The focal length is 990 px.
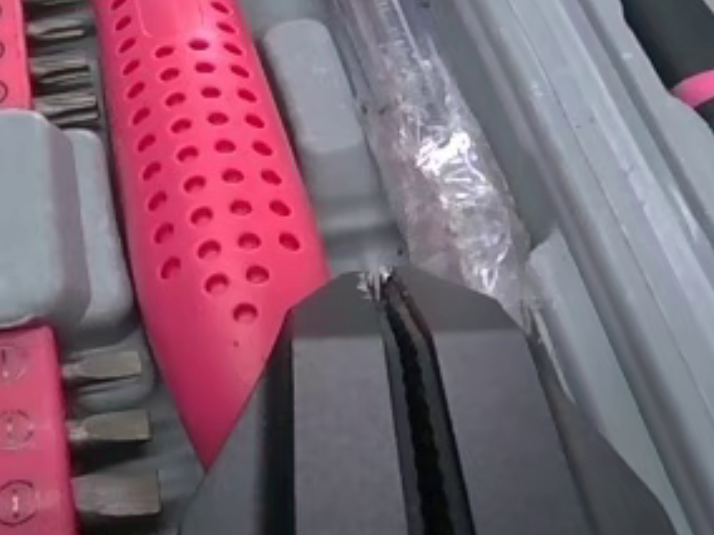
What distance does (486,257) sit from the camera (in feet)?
0.396

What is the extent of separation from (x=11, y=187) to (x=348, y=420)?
0.207 feet

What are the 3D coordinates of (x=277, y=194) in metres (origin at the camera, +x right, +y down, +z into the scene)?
(-0.010, -0.009, 0.118)

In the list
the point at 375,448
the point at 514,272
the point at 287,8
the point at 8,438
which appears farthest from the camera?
the point at 287,8

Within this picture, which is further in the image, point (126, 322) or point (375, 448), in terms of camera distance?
point (126, 322)

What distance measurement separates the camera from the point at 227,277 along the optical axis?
111 millimetres

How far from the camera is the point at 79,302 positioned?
0.362 ft

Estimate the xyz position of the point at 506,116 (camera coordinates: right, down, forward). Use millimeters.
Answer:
(19, -20, 133)

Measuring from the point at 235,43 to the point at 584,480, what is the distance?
82 millimetres

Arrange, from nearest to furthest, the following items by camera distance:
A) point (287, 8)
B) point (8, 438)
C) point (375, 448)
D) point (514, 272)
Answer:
point (375, 448)
point (8, 438)
point (514, 272)
point (287, 8)

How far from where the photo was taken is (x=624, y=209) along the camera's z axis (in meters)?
0.121

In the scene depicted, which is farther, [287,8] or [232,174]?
[287,8]

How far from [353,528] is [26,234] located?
6.5 cm

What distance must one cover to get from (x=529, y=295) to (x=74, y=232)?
0.054 m

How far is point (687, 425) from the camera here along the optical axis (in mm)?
107

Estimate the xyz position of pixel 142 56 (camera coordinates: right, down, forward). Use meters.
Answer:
(-0.029, -0.028, 0.128)

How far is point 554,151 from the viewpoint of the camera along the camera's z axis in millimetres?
126

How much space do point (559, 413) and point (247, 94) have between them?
0.225 feet

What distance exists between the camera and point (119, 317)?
0.113 meters

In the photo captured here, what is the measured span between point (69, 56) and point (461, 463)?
0.094 m

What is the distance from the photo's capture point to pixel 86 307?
4.38 inches

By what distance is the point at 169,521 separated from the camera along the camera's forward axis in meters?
0.103

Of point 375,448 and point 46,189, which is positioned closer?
point 375,448
